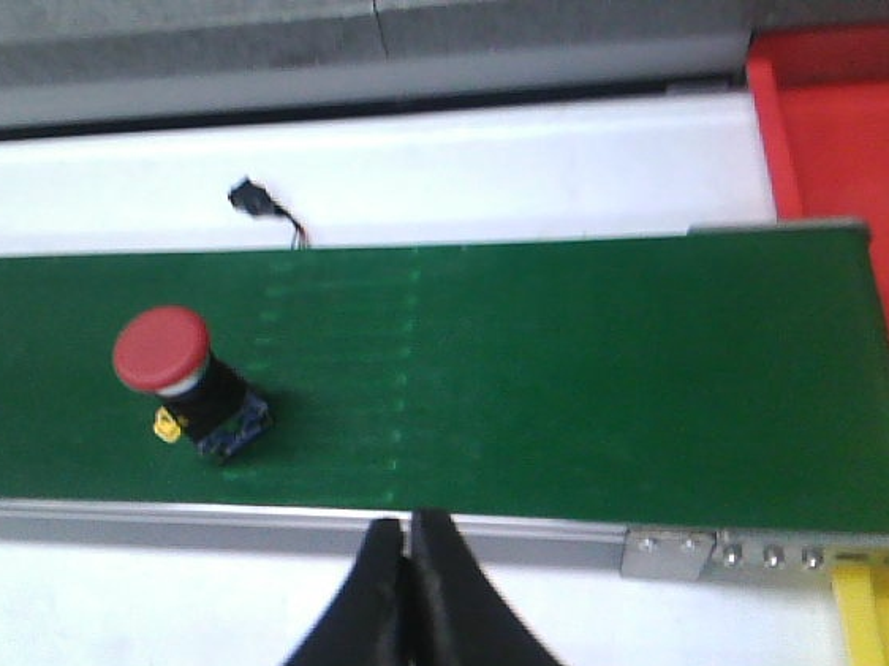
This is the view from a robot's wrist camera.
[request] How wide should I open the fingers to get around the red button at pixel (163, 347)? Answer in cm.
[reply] About 3.7 cm
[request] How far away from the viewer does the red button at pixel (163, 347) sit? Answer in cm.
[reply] About 30.7 cm
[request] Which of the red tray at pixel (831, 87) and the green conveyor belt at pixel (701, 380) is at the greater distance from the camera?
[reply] The red tray
